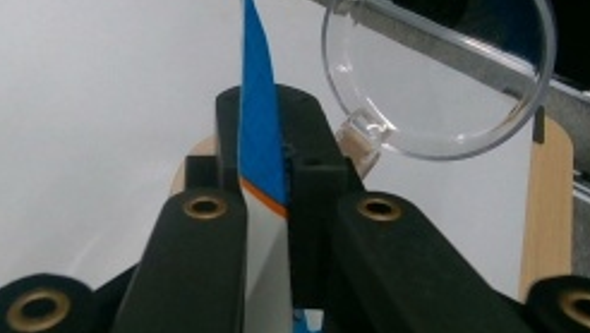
(1) Based on this photo, what's the distance between pixel (524, 195) and pixel (480, 202) (inches)?
Solution: 1.5 inches
(2) Checking: how far is pixel (65, 10) from my camera right now (inches)?
Solution: 13.3 inches
(3) Of pixel (452, 32) and pixel (260, 168), which one is farther from the camera?
Solution: Pixel (452, 32)
(4) Out of pixel (480, 202) and pixel (348, 32), which is closer in?
Solution: Pixel (348, 32)
(5) depth of pixel (524, 195)
(in inches)
Solution: 14.8 inches
